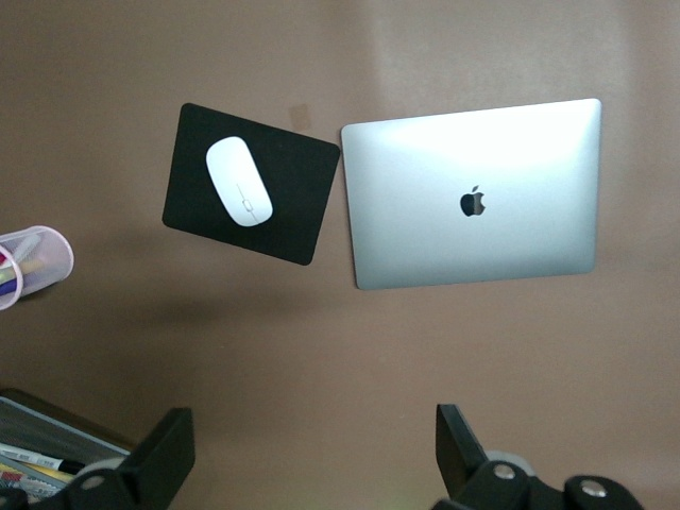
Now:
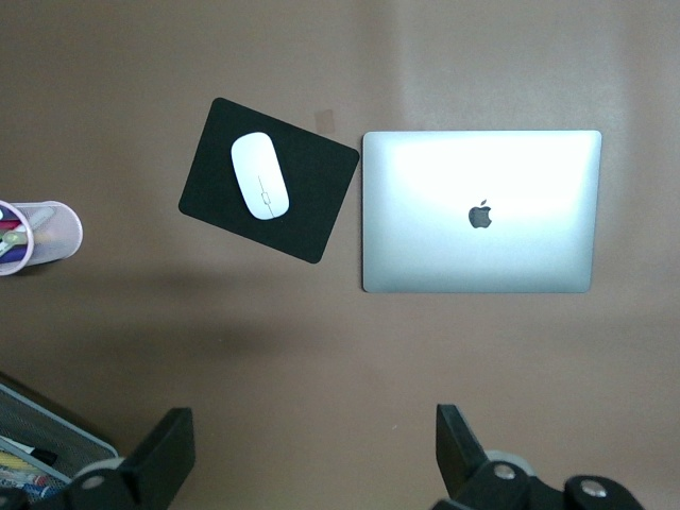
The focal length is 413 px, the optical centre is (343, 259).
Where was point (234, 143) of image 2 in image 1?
[208, 151]
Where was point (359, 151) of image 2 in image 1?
[339, 146]
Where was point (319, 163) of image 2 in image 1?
[298, 162]
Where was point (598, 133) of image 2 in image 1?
[597, 101]
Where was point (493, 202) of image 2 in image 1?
[485, 187]
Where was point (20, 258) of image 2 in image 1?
[13, 291]
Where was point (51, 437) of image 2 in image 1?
[77, 449]
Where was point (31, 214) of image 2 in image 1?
[17, 245]
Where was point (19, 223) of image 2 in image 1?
[4, 259]
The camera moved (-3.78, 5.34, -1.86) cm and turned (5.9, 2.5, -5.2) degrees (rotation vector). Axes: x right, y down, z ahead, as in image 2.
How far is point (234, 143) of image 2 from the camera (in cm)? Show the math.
Same point in image 1: (208, 151)
Lens distortion: small
Without the rotation = (208, 151) rotated by (-5.9, -2.5, 5.2) degrees = (200, 182)
Shift in y = 182 − 143 = 39 px
Pixels from centre = 182 − 259 = -77 px
Depth = (focal length × move down − pixels from centre × move ahead) ÷ shift = (413 × 5.34 − (-77) × (-1.86)) ÷ 39 = (2205.42 − 143.22) ÷ 39 = 2062.2 ÷ 39 = 52.9 cm
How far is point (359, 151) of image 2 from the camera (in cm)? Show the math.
Same point in image 1: (339, 146)
Lens distortion: small
Without the rotation = (339, 146) rotated by (-5.9, -2.5, 5.2) degrees = (329, 190)
Shift in y = 190 − 151 = 39 px
Pixels from centre = 190 − 259 = -69 px
Depth = (focal length × move down − pixels from centre × move ahead) ÷ shift = (413 × 5.34 − (-69) × (-1.86)) ÷ 39 = (2205.42 − 128.34) ÷ 39 = 2077.08 ÷ 39 = 53.3 cm
